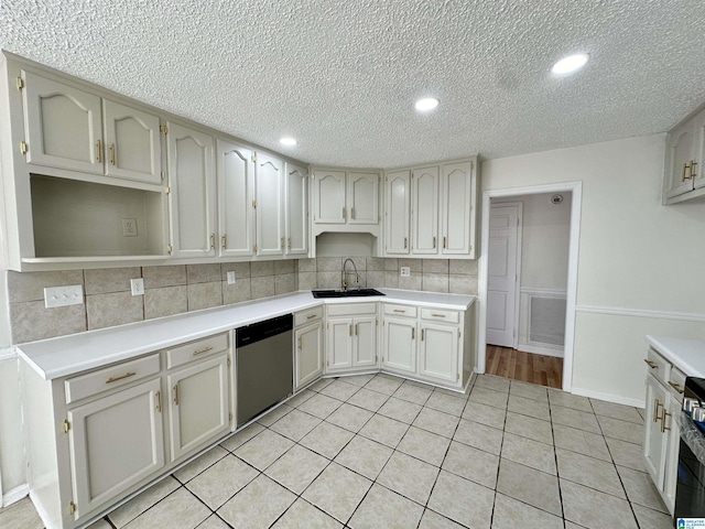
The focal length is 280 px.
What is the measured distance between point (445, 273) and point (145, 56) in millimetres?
3096

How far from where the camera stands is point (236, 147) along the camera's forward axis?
240 cm

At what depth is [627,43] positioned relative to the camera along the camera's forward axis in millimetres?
1268

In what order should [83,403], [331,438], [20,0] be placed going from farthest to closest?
[331,438] > [83,403] > [20,0]

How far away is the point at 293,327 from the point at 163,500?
4.44 ft

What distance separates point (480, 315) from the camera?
3170mm

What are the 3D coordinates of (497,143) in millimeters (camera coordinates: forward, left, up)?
(2574, -1313, 1094)

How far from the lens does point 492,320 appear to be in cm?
416

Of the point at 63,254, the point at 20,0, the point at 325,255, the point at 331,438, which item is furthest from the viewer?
the point at 325,255

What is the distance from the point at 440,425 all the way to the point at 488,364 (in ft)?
5.18

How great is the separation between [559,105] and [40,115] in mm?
2977

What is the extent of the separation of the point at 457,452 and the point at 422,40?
8.05ft

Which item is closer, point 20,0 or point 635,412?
point 20,0

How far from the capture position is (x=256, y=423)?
2316 mm

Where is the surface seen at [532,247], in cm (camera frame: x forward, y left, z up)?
(384, -243, 23)

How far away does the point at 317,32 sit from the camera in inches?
47.5

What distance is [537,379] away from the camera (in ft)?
10.2

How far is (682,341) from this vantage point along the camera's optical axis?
167 centimetres

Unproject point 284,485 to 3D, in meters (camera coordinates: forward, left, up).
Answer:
(1.71, 0.41, -1.33)

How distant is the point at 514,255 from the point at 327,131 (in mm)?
3111

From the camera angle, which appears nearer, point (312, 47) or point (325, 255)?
point (312, 47)

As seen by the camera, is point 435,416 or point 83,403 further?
point 435,416

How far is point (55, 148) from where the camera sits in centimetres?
150
